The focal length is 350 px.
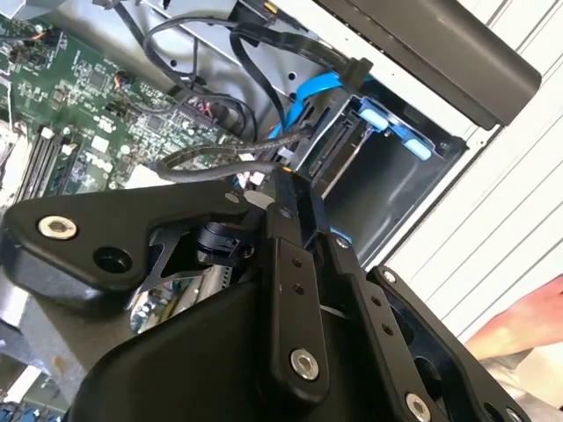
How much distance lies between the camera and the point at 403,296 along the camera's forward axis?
0.367ft

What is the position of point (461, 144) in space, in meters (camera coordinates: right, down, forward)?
(0.097, -0.035, 0.186)

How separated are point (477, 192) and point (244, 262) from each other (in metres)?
0.34

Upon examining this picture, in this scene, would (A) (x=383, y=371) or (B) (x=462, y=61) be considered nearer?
(A) (x=383, y=371)

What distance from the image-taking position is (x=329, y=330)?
0.09 metres

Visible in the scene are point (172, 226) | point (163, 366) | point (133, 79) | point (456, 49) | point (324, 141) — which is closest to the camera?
point (163, 366)

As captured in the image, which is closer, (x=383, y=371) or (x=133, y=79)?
(x=383, y=371)

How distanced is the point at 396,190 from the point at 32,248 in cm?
21.5

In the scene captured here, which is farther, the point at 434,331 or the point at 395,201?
the point at 395,201

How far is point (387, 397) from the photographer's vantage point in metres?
0.07

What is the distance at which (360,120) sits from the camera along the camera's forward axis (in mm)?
194

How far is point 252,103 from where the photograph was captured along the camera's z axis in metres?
0.33

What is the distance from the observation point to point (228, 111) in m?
0.32

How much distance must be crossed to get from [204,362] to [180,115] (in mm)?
287

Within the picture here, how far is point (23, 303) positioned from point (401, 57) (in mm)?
171

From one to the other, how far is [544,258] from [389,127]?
0.33 meters

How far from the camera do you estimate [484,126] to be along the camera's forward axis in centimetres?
17.8

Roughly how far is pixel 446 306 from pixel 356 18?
0.39 metres

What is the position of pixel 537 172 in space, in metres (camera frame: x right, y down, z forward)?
(0.270, -0.039, 0.362)

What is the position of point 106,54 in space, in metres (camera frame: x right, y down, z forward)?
(-0.153, -0.137, 0.304)

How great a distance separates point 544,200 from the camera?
37.5cm

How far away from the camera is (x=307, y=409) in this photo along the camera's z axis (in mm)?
63

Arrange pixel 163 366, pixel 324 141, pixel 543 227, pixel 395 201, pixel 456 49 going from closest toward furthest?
1. pixel 163 366
2. pixel 456 49
3. pixel 324 141
4. pixel 395 201
5. pixel 543 227
